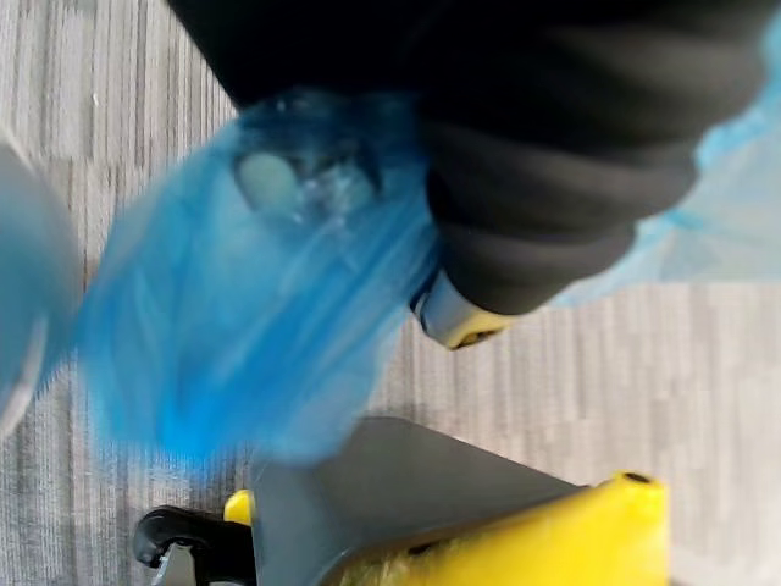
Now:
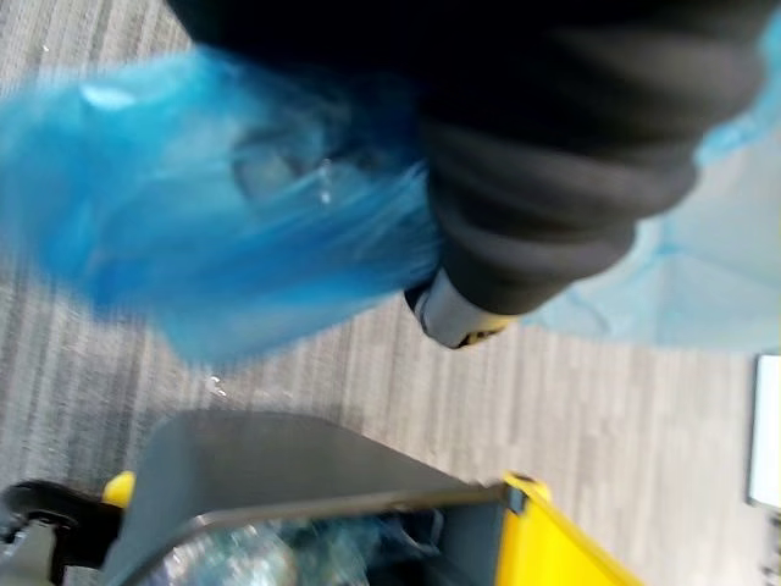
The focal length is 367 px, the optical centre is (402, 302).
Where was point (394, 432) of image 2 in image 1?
[466, 422]
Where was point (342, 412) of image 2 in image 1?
[415, 408]
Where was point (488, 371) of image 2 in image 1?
[549, 349]
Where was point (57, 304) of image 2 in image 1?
hidden
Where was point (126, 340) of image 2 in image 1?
hidden
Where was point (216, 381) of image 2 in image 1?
hidden
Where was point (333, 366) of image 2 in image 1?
[401, 366]
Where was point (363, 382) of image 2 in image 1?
[430, 377]
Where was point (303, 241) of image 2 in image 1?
moved
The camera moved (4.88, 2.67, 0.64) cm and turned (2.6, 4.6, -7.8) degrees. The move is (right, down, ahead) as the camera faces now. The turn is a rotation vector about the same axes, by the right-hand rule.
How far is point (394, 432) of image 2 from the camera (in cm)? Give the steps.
In image 1: (466, 422)
Lens distortion: small
Corrected for the turn = (466, 422) rotated by (-2.6, -4.6, 7.8) degrees = (419, 445)
Disparity in x = 419 - 394 = 25 px
Pixels from centre = 419 - 402 = 17 px
Depth = (focal length · move right - pixels from centre · move ahead) / disparity = (367 · 4.88 - 17 · 0.64) / 25 = (1790.96 - 10.88) / 25 = 1780.08 / 25 = 71.2 cm
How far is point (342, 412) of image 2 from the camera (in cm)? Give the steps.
In image 1: (415, 408)
Lens distortion: small
Corrected for the turn = (415, 408) rotated by (-2.6, -4.6, 7.8) degrees = (370, 425)
Disparity in x = 370 - 342 = 28 px
Pixels from centre = 370 - 402 = -32 px
Depth = (focal length · move right - pixels from centre · move ahead) / disparity = (367 · 4.88 - (-32) · 0.64) / 28 = (1790.96 - (-20.48)) / 28 = 1811.44 / 28 = 64.7 cm
